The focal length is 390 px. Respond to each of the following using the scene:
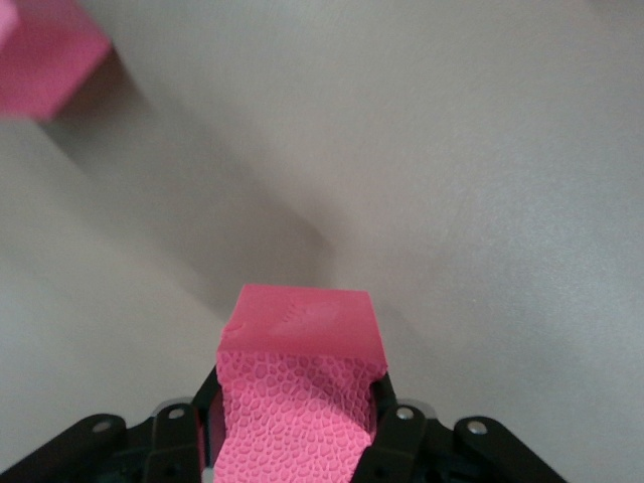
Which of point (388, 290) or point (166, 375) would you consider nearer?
point (388, 290)

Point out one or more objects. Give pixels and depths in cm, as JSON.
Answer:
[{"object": "pink-red block", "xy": [300, 392], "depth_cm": 13.5}, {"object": "red block", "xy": [40, 55], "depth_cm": 17.6}]

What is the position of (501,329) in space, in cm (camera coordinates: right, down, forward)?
(10.5, 5.0, 23.1)

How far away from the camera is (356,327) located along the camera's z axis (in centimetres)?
15.9

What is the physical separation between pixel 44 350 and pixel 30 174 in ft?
0.402

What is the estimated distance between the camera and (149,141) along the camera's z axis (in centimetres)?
22.0

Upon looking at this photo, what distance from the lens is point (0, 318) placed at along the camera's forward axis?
0.867 ft

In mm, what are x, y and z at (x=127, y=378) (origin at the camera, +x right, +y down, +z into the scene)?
(-137, 92, 269)

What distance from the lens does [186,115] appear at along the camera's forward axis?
0.700ft

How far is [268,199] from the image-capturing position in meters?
0.223

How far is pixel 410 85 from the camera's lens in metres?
0.198

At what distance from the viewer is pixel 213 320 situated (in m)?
0.249

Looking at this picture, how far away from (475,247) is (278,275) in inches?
4.53

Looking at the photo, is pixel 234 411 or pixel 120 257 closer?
pixel 234 411

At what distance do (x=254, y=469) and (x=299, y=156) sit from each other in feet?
0.492

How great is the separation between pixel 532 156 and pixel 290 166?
0.421 ft

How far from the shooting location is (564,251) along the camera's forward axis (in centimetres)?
21.4

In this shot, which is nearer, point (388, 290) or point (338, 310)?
point (338, 310)
